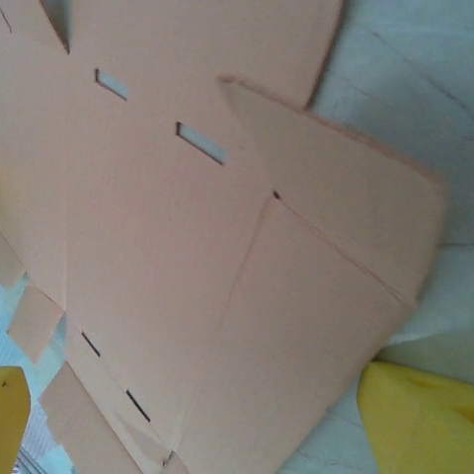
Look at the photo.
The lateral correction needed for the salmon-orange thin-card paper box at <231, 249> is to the right.
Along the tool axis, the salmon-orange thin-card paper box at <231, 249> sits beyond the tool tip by 1.2 inches.
